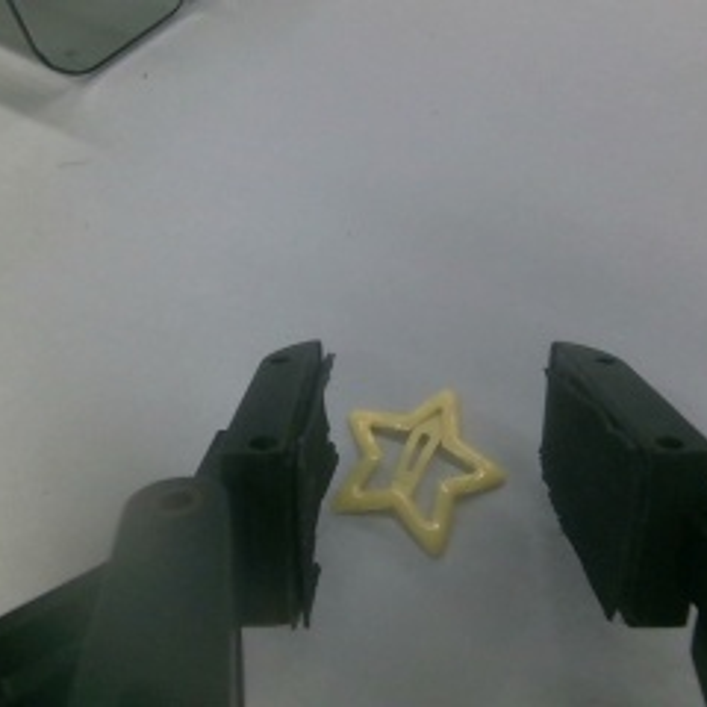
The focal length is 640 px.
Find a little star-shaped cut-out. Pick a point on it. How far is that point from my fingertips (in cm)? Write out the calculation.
Where the fingertips would meet: pixel (429, 390), depth: about 11.2 cm
Little star-shaped cut-out: pixel (428, 422), depth: about 11.9 cm
Ahead = object depth - fingertip depth = 11.9 - 11.2 = 0.7 cm
Right of the fingertips: about 0.0 cm
Down from the fingertips: about 0.6 cm
Straight-line distance = sqrt(ahead^2 + right^2 + down^2) = sqrt(0.7^2 + 0.0^2 + 0.6^2) = 0.9 cm
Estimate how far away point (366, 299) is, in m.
0.135
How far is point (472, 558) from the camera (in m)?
0.106
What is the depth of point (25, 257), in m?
0.144
